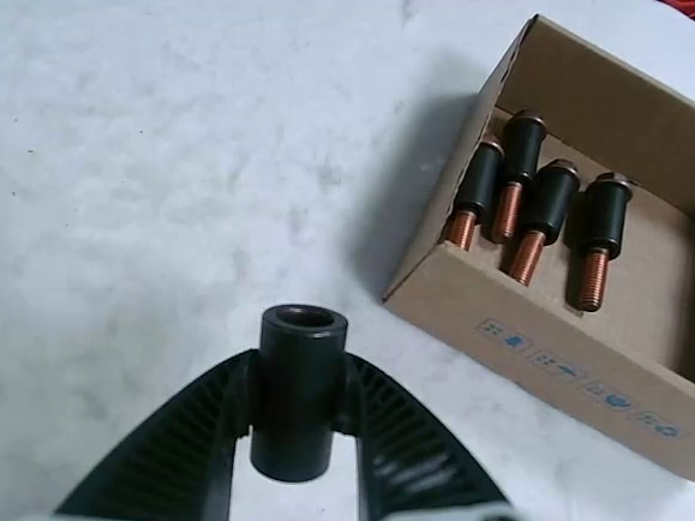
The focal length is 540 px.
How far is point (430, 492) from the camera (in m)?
0.088
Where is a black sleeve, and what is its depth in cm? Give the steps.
Pixel: (298, 391)
Opposite edges: (259, 389), (344, 398)
Span in the image = sqrt((344 - 259)^2 + (398 - 389)^2) = 85 px
Physical span ≈ 2.0 cm
Depth = focal length * physical span / span in the image = 540 * 2.0 / 85 = 12.7 cm
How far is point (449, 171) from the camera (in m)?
0.245
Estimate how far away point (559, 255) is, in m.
0.251
